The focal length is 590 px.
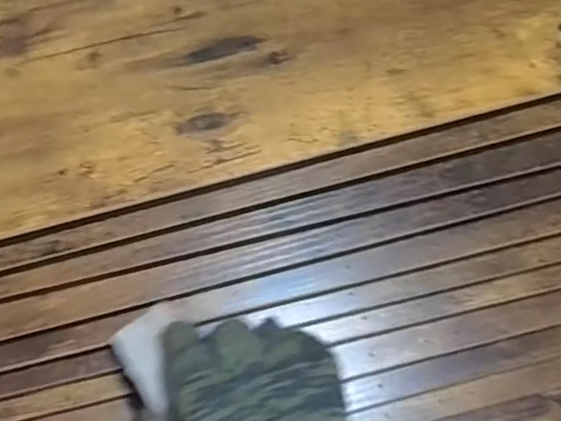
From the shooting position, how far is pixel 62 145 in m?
0.327

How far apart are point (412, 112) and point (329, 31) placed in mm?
74

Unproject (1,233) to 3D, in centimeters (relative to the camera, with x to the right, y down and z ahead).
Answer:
(-15.1, 1.2, 30.5)

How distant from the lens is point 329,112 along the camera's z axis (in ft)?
1.175

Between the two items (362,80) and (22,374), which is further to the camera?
(362,80)

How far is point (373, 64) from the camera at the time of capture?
37.6 cm

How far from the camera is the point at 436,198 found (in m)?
0.379

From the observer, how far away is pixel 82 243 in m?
0.320

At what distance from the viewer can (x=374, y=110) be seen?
363 mm

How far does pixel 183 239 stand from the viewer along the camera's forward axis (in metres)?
0.340

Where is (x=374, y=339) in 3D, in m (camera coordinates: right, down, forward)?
(0.057, 0.080, 0.395)

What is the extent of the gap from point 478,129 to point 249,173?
0.148 m

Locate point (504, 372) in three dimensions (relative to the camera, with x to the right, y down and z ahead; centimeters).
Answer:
(14.4, 10.4, 42.4)

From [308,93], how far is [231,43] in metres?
0.060

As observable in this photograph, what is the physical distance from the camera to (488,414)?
0.427 metres

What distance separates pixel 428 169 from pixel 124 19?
21.5 cm

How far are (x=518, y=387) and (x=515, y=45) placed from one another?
225 millimetres

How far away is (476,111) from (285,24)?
12.9cm

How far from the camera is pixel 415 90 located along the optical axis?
37.2 centimetres
